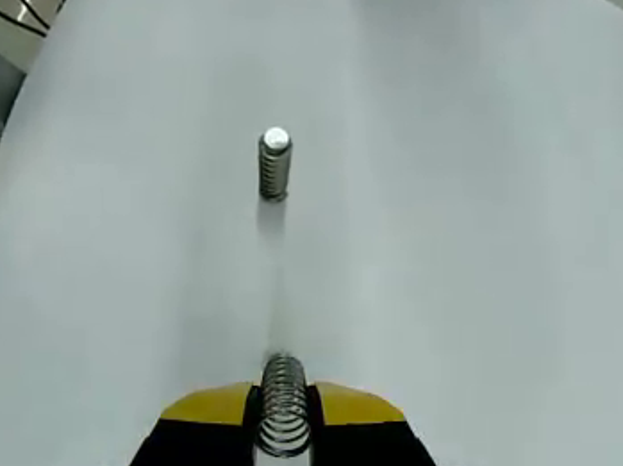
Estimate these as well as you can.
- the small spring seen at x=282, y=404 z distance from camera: 11.2 cm
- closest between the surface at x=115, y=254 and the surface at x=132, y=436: The surface at x=132, y=436
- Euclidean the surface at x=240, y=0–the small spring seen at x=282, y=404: 29.8 cm
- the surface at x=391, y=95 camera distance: 25.2 cm
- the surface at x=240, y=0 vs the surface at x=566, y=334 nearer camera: The surface at x=566, y=334
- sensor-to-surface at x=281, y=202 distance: 21.7 cm
